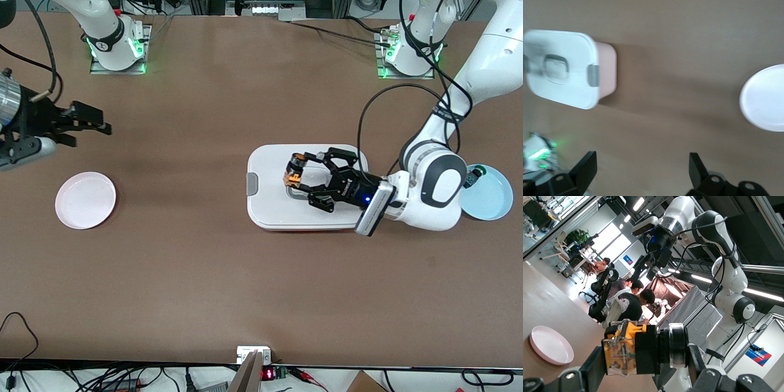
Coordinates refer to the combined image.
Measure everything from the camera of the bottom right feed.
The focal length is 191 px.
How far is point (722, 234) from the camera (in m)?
0.605
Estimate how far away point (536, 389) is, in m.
0.100
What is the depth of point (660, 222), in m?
0.634
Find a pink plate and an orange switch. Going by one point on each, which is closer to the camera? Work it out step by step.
Pink plate: pixel (551, 344), depth ≈ 71.8 cm
Orange switch: pixel (629, 349), depth ≈ 14.6 cm
Depths: 14.6 < 71.8
Closer: orange switch
